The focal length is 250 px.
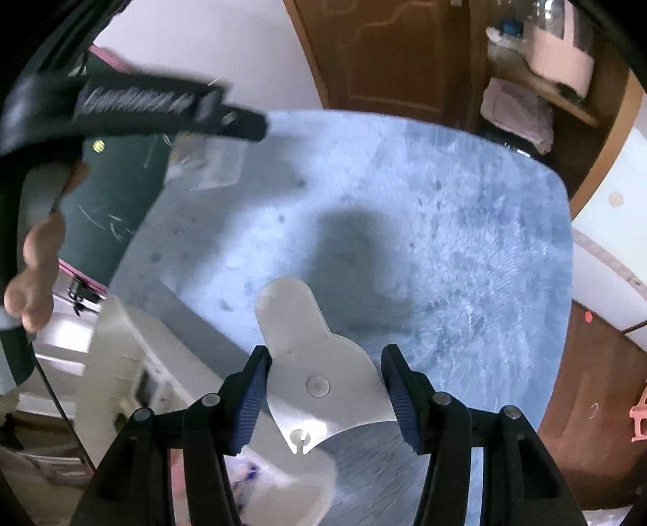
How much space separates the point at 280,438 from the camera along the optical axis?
17.1 cm

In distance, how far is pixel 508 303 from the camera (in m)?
0.194

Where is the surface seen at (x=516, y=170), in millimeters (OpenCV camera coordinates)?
(253, -155, 236)

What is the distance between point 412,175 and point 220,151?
0.733 feet

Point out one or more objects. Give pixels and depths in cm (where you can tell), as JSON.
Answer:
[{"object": "clear cup", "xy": [214, 165]}, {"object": "mat", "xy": [445, 242], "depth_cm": 23.3}]

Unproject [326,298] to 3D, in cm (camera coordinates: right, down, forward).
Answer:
(-0.1, 1.3, 24.6)

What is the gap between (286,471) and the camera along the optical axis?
131mm

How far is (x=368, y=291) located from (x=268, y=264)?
117 millimetres

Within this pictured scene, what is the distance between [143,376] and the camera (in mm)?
258

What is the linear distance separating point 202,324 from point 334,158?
27.6 cm

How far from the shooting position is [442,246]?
0.232 meters

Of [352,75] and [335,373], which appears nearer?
[335,373]

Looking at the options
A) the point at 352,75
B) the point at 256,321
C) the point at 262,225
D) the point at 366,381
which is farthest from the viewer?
the point at 352,75

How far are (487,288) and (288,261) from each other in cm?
21.0

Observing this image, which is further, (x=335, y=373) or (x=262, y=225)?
(x=262, y=225)

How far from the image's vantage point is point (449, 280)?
0.719ft

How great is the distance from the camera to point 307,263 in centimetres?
26.5

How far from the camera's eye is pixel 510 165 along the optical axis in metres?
0.240
